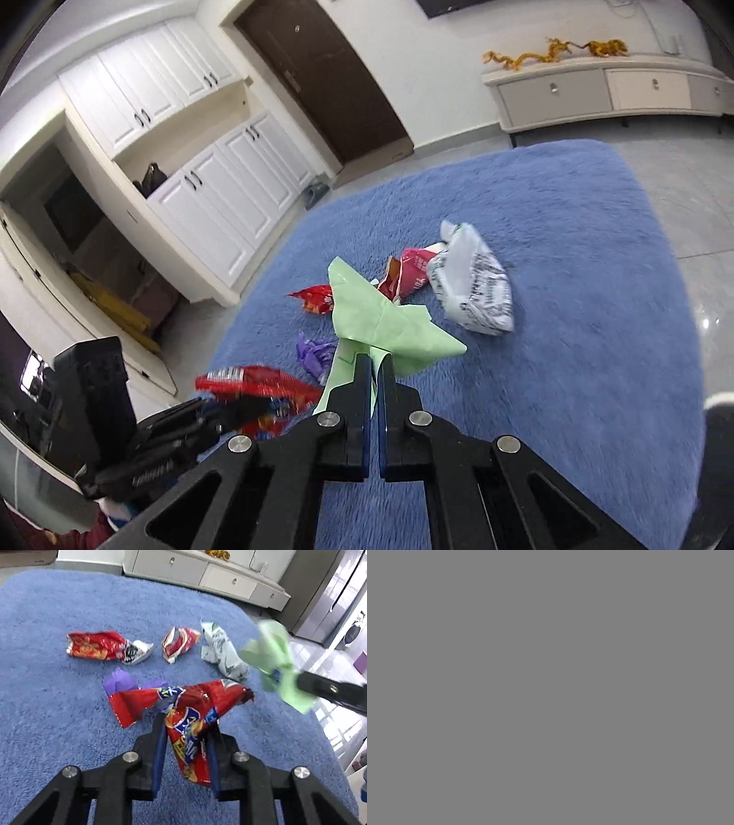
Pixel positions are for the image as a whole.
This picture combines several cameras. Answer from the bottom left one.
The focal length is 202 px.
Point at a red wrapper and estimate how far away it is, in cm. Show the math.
Pixel: (97, 650)
Opposite edges: (107, 661), (112, 630)
Apparent size = √((112 - 107)² + (661 - 630)²) = 31 px
Real size ≈ 3.7 cm
Distance from the camera = focal length · real size / apparent size = 202 · 3.7 / 31 = 24.1 cm
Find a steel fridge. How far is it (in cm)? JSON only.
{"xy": [337, 582], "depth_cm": 163.6}
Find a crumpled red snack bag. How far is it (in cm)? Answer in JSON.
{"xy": [189, 707], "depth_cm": 10.9}
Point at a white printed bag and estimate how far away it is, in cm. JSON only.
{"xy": [222, 655], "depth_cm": 27.0}
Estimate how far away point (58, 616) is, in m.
0.268
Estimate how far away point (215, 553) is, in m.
1.581
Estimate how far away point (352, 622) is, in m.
2.260
